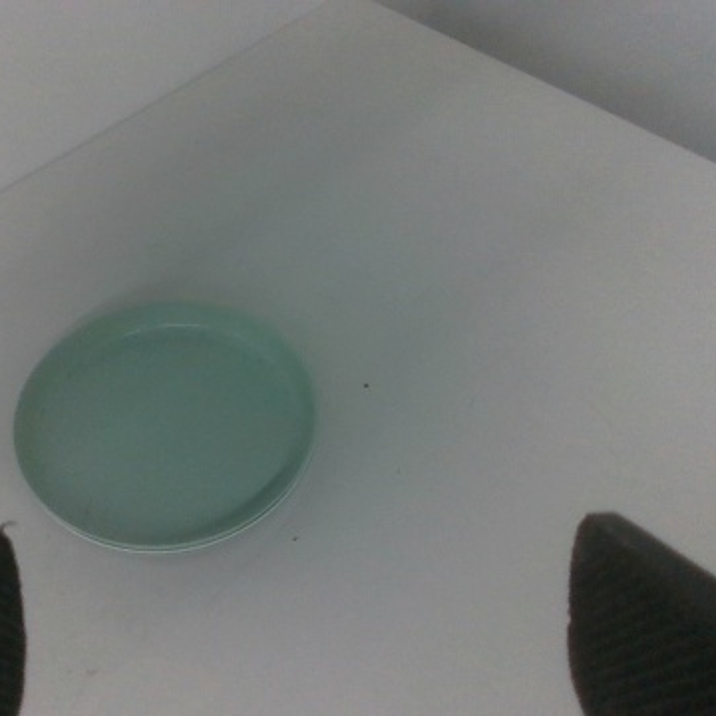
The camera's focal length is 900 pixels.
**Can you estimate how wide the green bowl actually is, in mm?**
196

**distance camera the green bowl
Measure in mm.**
608

